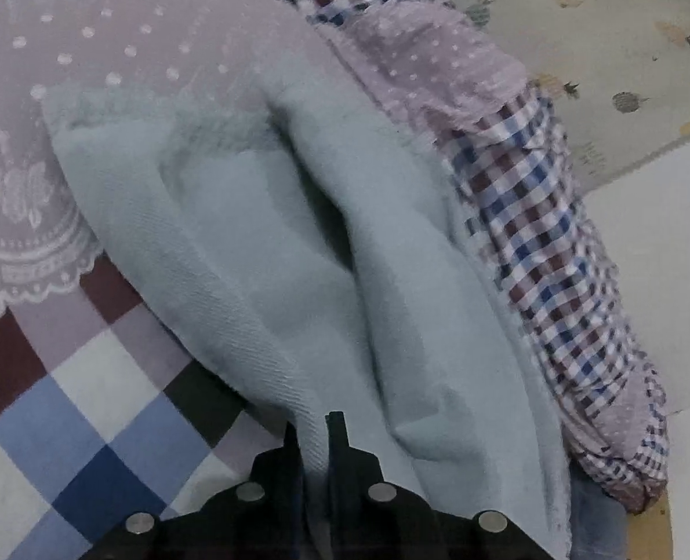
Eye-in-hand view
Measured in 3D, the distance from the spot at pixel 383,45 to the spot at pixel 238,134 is 375 millimetres.
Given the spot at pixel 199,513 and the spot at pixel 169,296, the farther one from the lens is the spot at pixel 169,296.
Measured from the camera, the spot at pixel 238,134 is 177 millimetres away.
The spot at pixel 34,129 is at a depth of 85 millimetres.
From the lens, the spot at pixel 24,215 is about 75 millimetres away.
